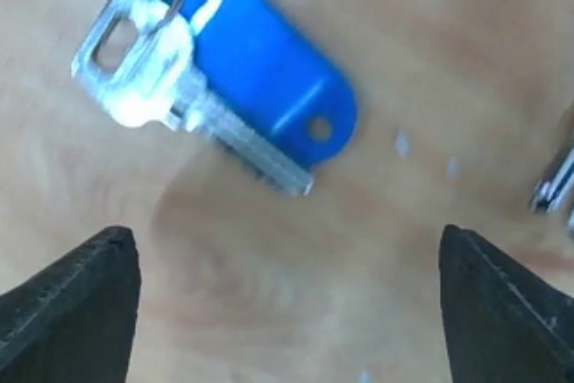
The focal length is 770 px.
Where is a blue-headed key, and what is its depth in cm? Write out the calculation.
Location: (221, 75)
Edge pixels: (176, 129), (284, 19)
Size in pixels = √((284 - 176)² + (129 - 19)²) = 154 px
True size ≈ 3.1 cm
Depth = focal length · true size / size in pixels = 770 · 3.1 / 154 = 15.5 cm
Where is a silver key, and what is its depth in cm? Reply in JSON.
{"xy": [154, 89], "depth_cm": 15.0}
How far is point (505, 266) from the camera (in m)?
0.117
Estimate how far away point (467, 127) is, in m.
0.149
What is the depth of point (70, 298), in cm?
10.6
